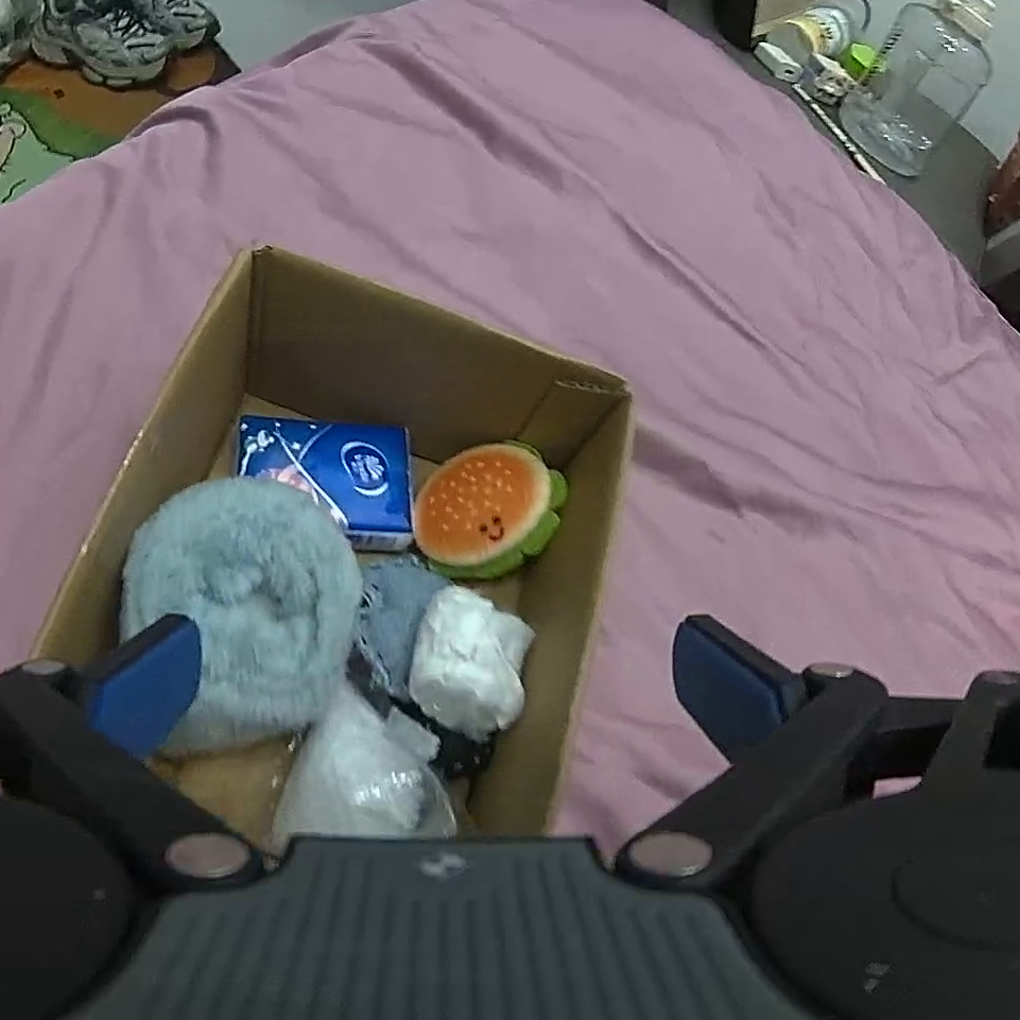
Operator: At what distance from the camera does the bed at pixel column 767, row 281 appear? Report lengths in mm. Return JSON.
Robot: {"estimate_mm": 485}
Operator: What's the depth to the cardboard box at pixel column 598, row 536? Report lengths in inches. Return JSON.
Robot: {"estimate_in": 10.2}
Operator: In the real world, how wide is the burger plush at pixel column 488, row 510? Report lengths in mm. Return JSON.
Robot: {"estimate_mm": 60}
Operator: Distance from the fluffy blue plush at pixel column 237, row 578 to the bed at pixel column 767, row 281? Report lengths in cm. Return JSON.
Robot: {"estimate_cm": 40.2}
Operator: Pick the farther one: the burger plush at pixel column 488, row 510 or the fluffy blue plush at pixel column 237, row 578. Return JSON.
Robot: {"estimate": "burger plush"}
